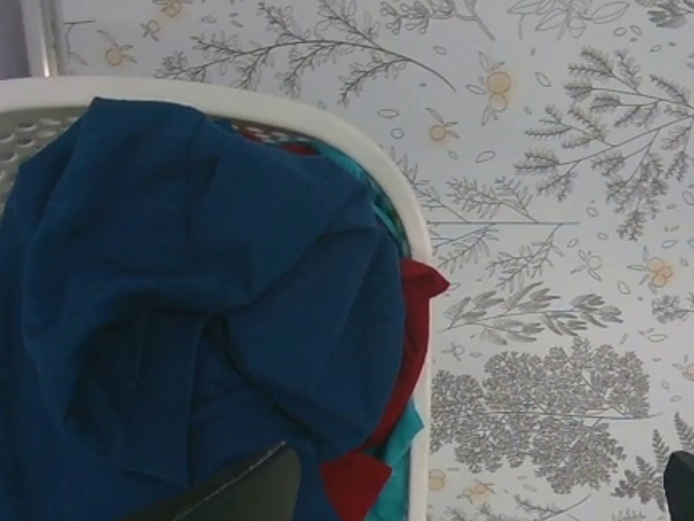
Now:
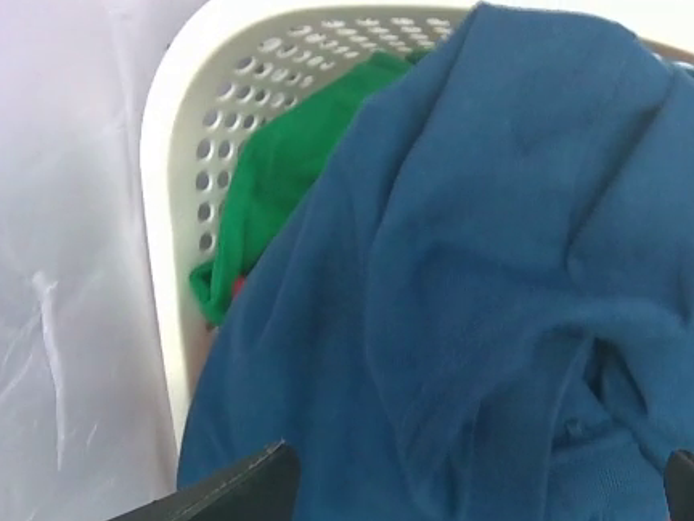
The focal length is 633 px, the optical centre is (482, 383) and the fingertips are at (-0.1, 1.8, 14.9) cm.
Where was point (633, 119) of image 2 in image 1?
[204, 164]
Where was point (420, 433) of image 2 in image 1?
[57, 382]
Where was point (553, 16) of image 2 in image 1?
[139, 104]
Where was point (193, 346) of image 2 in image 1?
out of view
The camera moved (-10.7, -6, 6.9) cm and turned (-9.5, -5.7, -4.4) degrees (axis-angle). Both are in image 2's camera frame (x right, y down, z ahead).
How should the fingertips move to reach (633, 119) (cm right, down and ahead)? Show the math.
Match in image 1: (204, 164)
Lens distortion: small
Without the rotation = (204, 164) rotated by (9.5, 5.7, 4.4) degrees = (280, 30)
Shift in x = 280 − 633 = -353 px
Pixels from centre = 280 − 482 = -202 px
Depth = (focal length × move right − pixels from centre × move ahead) ÷ shift = (633 × (-10.7) − (-202) × 6.9) ÷ (-353) = (-6773.1 − (-1393.8)) ÷ (-353) = -5379.3 ÷ (-353) = 15.2 cm
Right of the camera = (x − centre x) × depth ÷ focal length = (633 − 482) × 15.2 ÷ 633 = 3.6 cm
Down from the camera = (y − centre y) × depth ÷ focal length = (119 − 383) × 15.2 ÷ 633 = -6.3 cm
Offset = (right, down, depth) − fingertips = (3.6, -6.3, 15.2) − (-0.1, 1.8, 14.9) = (3.7, -8.1, 0.3) cm
Between the fingers? no
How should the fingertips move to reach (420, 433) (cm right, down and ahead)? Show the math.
Match in image 1: (57, 382)
Lens distortion: small
Without the rotation = (57, 382) rotated by (9.5, 5.7, 4.4) degrees = (142, 250)
Shift in x = 142 − 420 = -278 px
Pixels from centre = 142 − 482 = -340 px
Depth = (focal length × move right − pixels from centre × move ahead) ÷ shift = (633 × (-10.7) − (-340) × 6.9) ÷ (-278) = (-6773.1 − (-2346)) ÷ (-278) = -4427.1 ÷ (-278) = 15.9 cm
Right of the camera = (x − centre x) × depth ÷ focal length = (420 − 482) × 15.9 ÷ 633 = -1.6 cm
Down from the camera = (y − centre y) × depth ÷ focal length = (433 − 383) × 15.9 ÷ 633 = 1.3 cm
Offset = (right, down, depth) − fingertips = (-1.6, 1.3, 15.9) − (-0.1, 1.8, 14.9) = (-1.5, -0.5, 1.0) cm
Between the fingers? maybe
